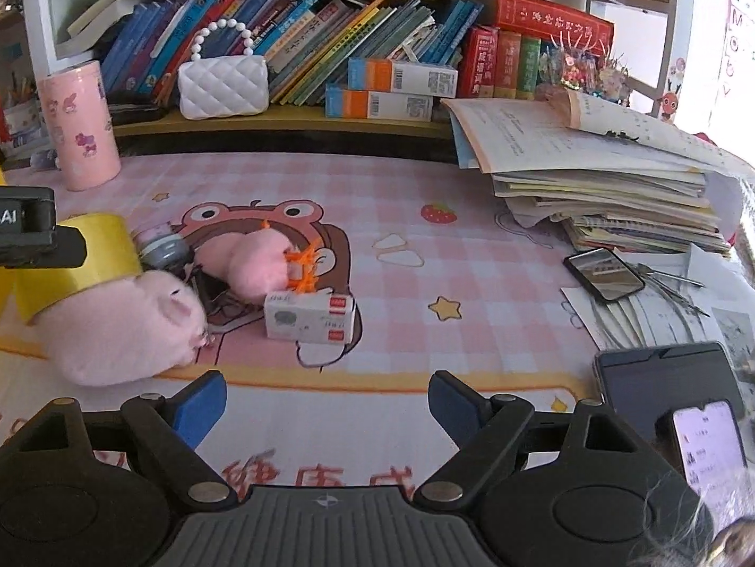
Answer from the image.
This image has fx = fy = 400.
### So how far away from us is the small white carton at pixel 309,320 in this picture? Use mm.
250

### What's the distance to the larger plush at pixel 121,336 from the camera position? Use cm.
20.0

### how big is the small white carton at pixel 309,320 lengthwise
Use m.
0.056

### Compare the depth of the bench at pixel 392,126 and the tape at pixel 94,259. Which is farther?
bench

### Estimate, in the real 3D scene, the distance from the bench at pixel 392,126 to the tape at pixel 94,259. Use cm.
41.7

